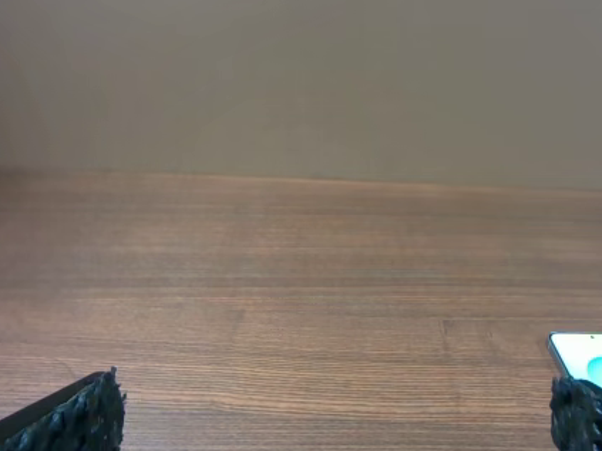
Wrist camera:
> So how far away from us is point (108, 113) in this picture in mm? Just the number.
625
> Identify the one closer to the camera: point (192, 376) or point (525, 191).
point (192, 376)
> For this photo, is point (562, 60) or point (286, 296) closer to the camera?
point (286, 296)
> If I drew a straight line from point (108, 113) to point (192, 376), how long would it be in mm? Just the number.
424
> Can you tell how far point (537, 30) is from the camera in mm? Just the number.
514
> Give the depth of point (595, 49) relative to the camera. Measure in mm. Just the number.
516
